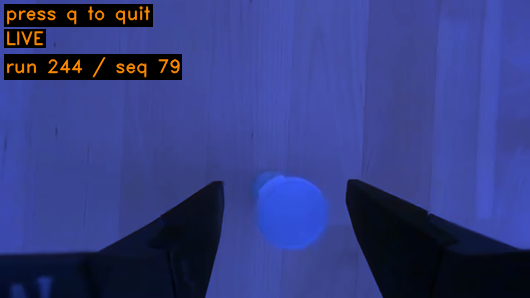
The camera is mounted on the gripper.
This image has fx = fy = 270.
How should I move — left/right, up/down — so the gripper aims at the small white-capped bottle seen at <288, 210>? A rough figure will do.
Left by 2 millimetres; down by 0 millimetres.
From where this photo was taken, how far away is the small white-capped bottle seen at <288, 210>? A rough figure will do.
98 millimetres.
